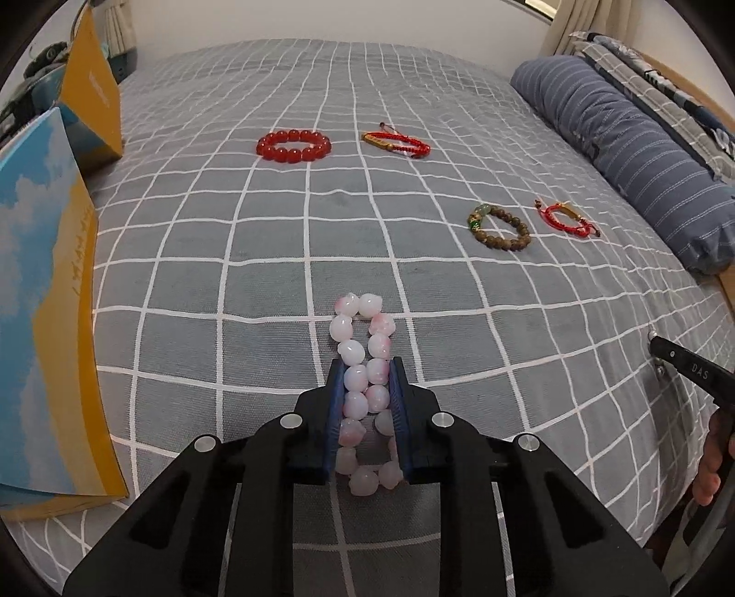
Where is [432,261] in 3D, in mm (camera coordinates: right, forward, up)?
(42, 171, 25)

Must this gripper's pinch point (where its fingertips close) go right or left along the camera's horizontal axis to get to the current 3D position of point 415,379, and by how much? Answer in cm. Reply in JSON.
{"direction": "right", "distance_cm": 2.4}

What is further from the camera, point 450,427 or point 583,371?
point 583,371

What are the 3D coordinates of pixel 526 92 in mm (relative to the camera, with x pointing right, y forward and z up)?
(551, 649, 720)

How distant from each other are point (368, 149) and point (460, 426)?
27.2 centimetres

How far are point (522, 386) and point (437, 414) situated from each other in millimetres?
87

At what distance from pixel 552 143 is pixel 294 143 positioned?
0.618 meters

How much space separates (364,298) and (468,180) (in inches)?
7.53

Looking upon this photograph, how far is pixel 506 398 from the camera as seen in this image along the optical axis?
0.421 feet

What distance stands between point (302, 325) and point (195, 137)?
0.298 metres

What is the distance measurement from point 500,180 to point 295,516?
338 mm

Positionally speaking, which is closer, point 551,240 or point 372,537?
point 372,537

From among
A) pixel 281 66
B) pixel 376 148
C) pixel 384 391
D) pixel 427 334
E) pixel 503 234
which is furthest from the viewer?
pixel 281 66

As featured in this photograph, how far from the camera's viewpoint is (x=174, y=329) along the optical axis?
124mm

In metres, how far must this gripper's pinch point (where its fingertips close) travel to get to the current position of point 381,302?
0.039

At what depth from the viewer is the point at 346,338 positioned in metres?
0.134

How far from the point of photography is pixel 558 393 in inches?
5.26

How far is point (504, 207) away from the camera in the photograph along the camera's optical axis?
0.231m

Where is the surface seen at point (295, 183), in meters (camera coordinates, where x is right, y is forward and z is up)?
(-0.056, 0.207, 0.095)

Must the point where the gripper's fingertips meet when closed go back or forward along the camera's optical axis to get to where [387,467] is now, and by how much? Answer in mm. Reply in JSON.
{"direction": "back", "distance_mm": 27}

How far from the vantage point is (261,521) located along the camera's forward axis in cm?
4.0

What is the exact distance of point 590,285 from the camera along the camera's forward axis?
0.632ft

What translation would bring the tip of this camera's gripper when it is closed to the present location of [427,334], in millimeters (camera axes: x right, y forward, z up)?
(33, 13, 18)

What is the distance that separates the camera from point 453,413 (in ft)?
0.402

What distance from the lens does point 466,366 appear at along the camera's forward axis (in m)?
0.136

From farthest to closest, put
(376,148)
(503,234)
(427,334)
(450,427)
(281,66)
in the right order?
1. (281,66)
2. (376,148)
3. (503,234)
4. (427,334)
5. (450,427)

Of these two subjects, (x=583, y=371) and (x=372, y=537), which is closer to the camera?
(x=372, y=537)
